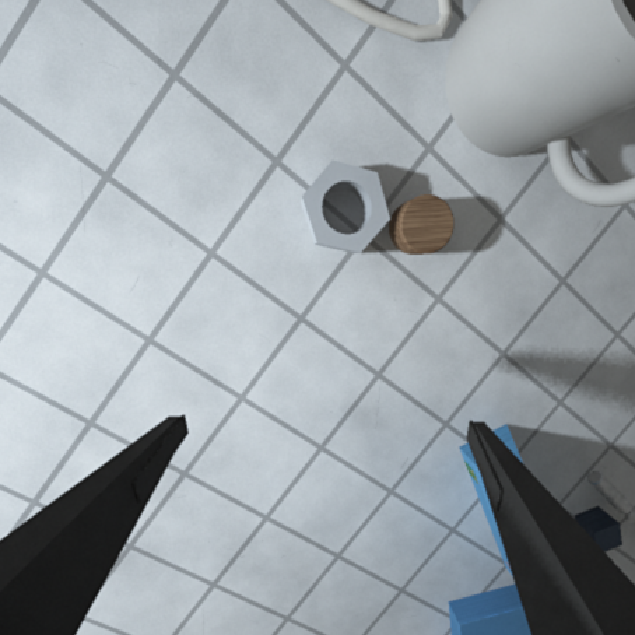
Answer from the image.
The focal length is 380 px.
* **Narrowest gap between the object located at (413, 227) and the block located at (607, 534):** 8.9in
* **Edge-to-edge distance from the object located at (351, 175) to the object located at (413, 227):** 0.2in
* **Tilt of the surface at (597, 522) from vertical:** 1 deg
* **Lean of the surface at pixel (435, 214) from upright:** 90 deg
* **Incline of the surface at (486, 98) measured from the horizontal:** 90 deg
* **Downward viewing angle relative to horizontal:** 81 deg
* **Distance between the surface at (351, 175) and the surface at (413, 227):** 1.5in
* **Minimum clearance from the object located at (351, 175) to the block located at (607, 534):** 9.8in
